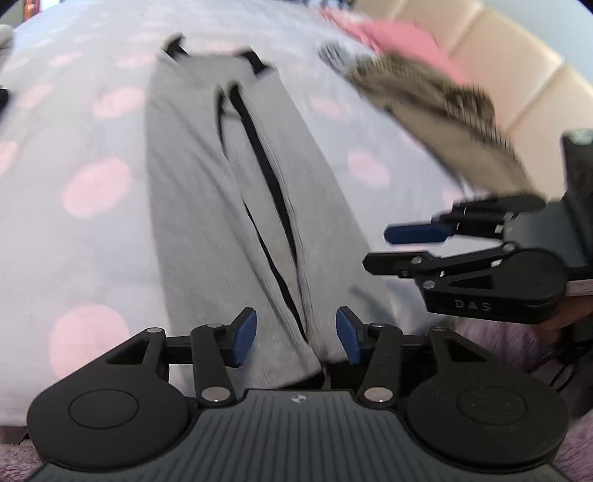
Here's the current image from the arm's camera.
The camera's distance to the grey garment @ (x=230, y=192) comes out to 24.2 centimeters.
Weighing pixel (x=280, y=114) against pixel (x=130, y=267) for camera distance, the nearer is pixel (x=130, y=267).
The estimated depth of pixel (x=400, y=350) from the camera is 8.0 centimeters.
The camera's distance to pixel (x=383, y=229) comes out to 30.1 centimeters.
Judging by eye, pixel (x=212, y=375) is 6.8 centimeters from the camera.
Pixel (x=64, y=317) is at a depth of 14.3 centimeters.
